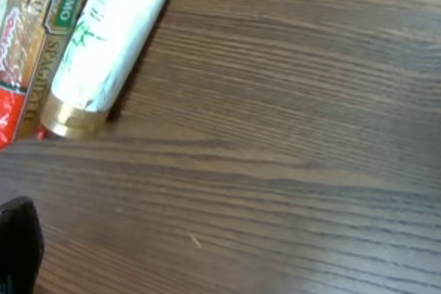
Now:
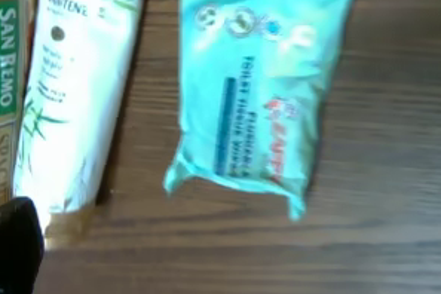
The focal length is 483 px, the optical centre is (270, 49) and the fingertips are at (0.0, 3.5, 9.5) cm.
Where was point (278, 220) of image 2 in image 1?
[242, 153]
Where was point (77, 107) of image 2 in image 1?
[115, 32]
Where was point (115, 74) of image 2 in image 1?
[147, 14]
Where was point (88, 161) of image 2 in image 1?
[111, 75]
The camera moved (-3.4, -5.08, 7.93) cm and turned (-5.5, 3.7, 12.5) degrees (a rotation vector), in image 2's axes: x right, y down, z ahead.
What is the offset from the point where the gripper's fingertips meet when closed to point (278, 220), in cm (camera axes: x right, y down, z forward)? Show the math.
Match in image 1: (242, 153)
Lens distortion: small
With the camera's turn undone = (242, 153) rotated by (5.5, -3.7, -12.5) degrees = (229, 113)
Parallax in y = 113 - 220 = -107 px
Pixels from centre = 113 - 49 = 64 px
Depth = (focal length * move down - pixels from centre * move ahead) / parallax = (483 * (-5.08) - 64 * 7.93) / (-107) = (-2453.64 - 507.52) / (-107) = -2961.16 / (-107) = 27.7 cm
Right of the camera = (x - centre x) * depth / focal length = (278 - 270) * 27.7 / 483 = 0.5 cm
Down from the camera = (y - centre y) * depth / focal length = (220 - 49) * 27.7 / 483 = 9.8 cm
From the fingertips = (right, down, depth) - fingertips = (0.5, 9.8, 27.7) - (0.0, 3.5, 9.5) = (0.5, 6.3, 18.2) cm
Between the fingers? no
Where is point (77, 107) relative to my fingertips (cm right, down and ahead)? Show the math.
Match in image 1: (115, 32)
Lens distortion: small
With the camera's turn undone = (115, 32) rotated by (5.5, -3.7, -12.5) degrees = (74, 23)
Parallax in y = 23 - 107 = -84 px
Pixels from centre = 23 - 49 = -26 px
Depth = (focal length * move down - pixels from centre * move ahead) / parallax = (483 * (-5.08) - (-26) * 7.93) / (-84) = (-2453.64 - (-206.18)) / (-84) = -2247.46 / (-84) = 26.8 cm
Right of the camera = (x - centre x) * depth / focal length = (77 - 270) * 26.8 / 483 = -10.7 cm
Down from the camera = (y - centre y) * depth / focal length = (107 - 49) * 26.8 / 483 = 3.2 cm
From the fingertips = (right, down, depth) - fingertips = (-10.7, 3.2, 26.8) - (0.0, 3.5, 9.5) = (-10.7, -0.3, 17.3) cm
Between the fingers? no
